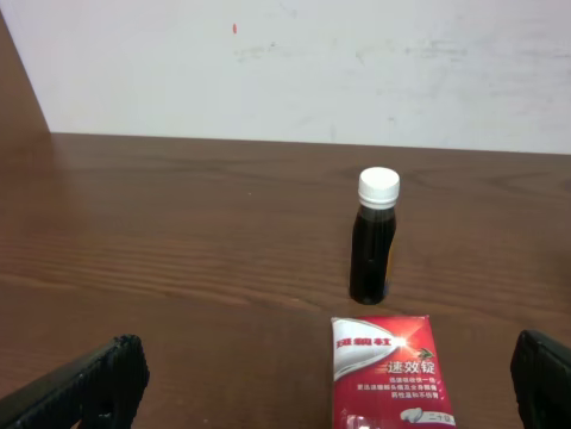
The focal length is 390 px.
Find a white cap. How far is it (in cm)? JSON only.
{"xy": [380, 179], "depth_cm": 28.0}
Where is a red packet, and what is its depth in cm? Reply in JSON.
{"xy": [390, 391], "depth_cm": 22.4}
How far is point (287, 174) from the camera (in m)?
0.532
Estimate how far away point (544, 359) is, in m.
0.082
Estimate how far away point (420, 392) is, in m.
0.223
